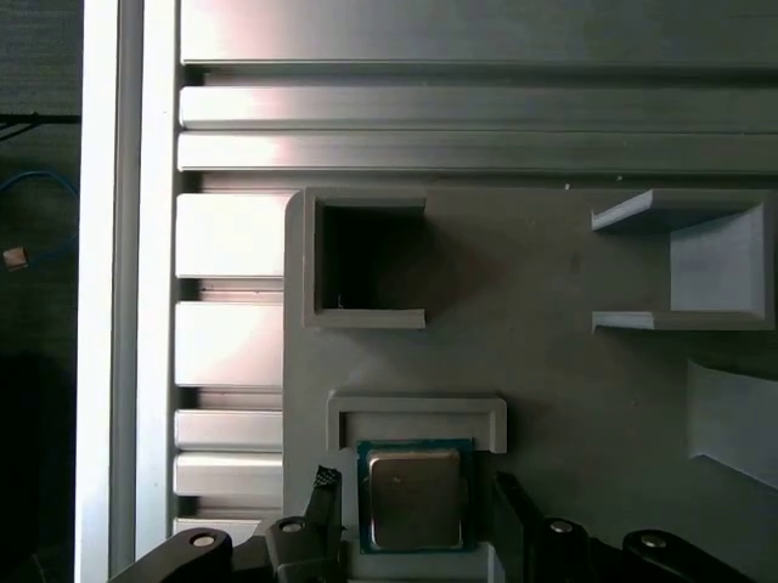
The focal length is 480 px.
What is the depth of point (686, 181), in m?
0.177
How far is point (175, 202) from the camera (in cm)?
18.1
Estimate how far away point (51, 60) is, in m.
1.072
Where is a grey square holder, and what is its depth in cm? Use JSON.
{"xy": [720, 230], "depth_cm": 14.3}
